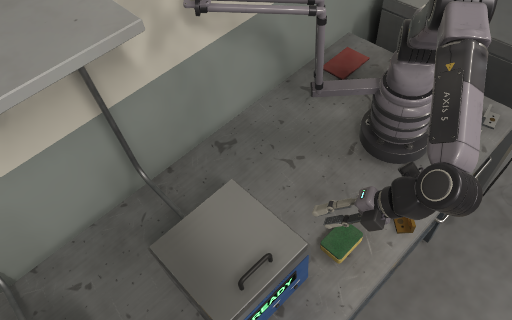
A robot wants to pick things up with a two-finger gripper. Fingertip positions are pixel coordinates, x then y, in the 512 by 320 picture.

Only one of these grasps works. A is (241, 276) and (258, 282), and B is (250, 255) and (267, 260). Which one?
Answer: A

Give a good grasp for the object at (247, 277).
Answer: [[248, 262], [265, 283]]

